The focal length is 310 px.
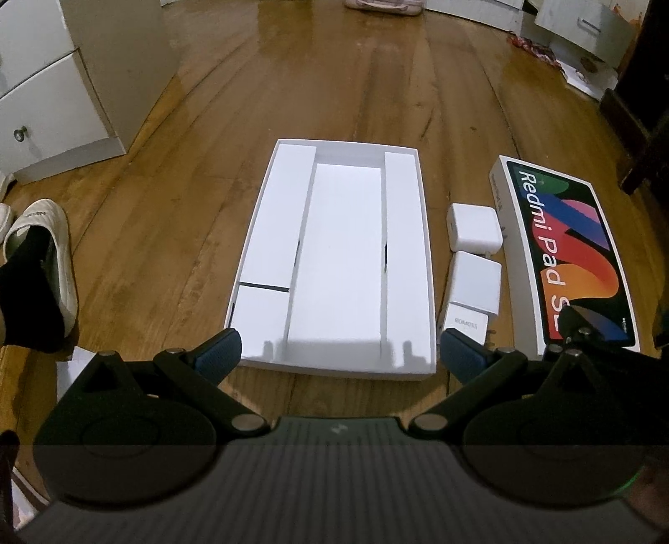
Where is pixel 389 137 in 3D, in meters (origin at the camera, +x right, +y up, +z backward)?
(0.073, 0.177, -0.421)

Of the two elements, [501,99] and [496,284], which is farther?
[501,99]

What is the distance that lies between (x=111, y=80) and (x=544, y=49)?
135.5 cm

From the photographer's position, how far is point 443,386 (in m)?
0.254

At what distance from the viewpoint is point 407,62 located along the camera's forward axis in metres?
0.573

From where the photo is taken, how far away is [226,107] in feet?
1.501

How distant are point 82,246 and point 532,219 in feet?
1.853

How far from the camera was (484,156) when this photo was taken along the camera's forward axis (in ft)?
1.362

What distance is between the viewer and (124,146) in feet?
1.281

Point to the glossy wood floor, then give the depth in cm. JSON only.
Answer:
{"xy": [334, 84], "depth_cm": 49.9}

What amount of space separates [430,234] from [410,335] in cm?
13.6

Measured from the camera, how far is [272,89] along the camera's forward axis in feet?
1.594

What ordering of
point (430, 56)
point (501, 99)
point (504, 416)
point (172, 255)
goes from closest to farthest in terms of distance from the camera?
point (504, 416) → point (172, 255) → point (501, 99) → point (430, 56)

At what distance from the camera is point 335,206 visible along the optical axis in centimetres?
34.8

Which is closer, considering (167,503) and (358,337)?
(167,503)

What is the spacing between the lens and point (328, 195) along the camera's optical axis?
355 millimetres

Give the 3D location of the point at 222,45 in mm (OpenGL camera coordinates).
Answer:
(-296, 549, -619)

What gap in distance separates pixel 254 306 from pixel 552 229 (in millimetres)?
331
